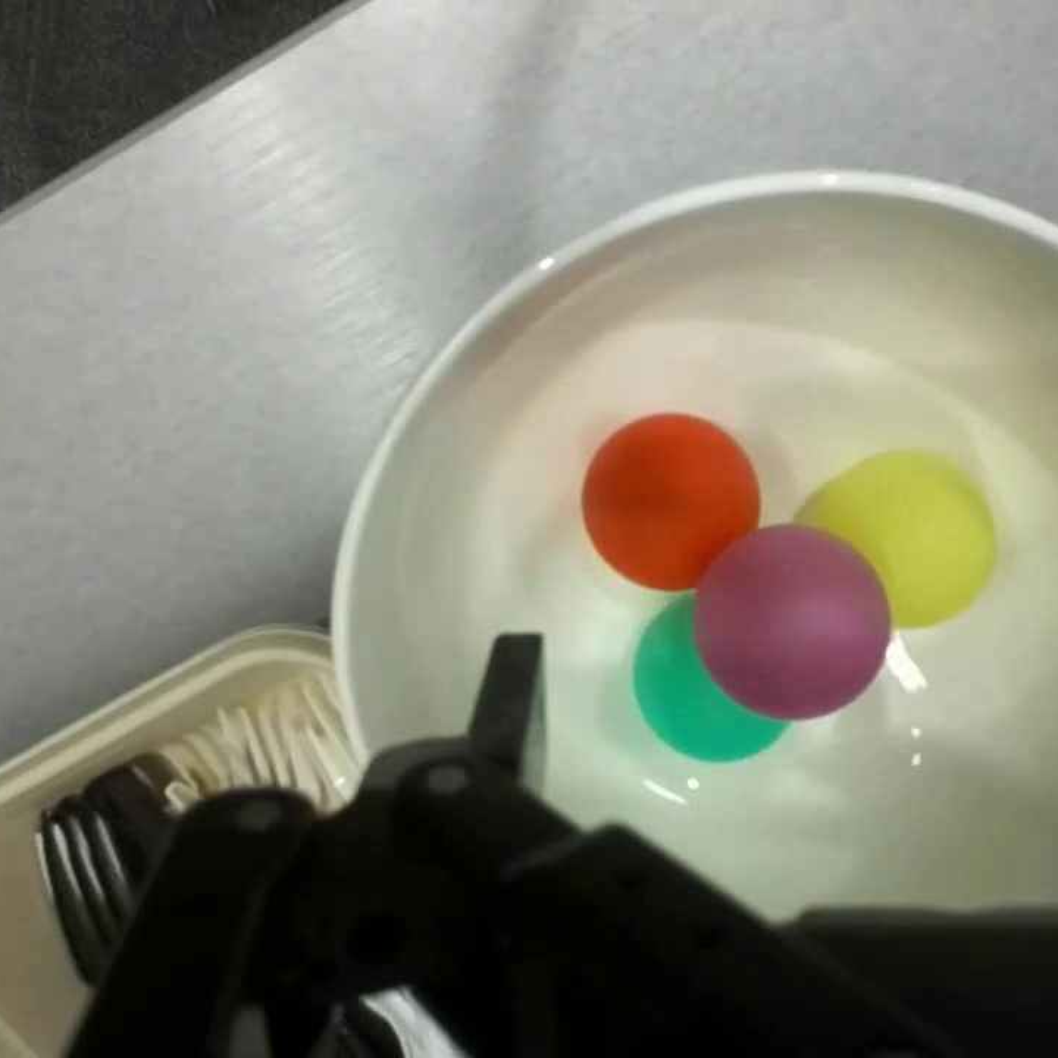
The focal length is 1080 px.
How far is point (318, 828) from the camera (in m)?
0.111
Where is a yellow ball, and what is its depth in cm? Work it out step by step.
Position in the image: (901, 504)
Edge pixels: (852, 467), (976, 596)
Size in the image = sqrt((976 - 852)**2 + (596 - 467)**2) = 179 px
True size ~ 4.2 cm
Distance = focal length * true size / size in the image = 1080 * 4.2 / 179 = 25.3 cm
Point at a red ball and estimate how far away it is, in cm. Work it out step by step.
Position in the image: (672, 490)
Edge pixels: (603, 557), (729, 437)
Size in the image = sqrt((729 - 603)**2 + (557 - 437)**2) = 174 px
True size ~ 4.2 cm
Distance = focal length * true size / size in the image = 1080 * 4.2 / 174 = 26.1 cm
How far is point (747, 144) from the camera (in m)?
0.247
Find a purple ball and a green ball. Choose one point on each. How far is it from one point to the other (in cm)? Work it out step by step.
Purple ball: pixel (789, 592), depth ~ 22.3 cm
Green ball: pixel (698, 722), depth ~ 26.1 cm
Gap in the image plane ~ 3.7 cm
Depth gap = 26.1 - 22.3 = 3.8 cm
Total distance = sqrt(gap in the image plane**2 + depth gap**2) = sqrt(3.7**2 + 3.8**2) = 5.3 cm
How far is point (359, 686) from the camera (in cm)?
21.4
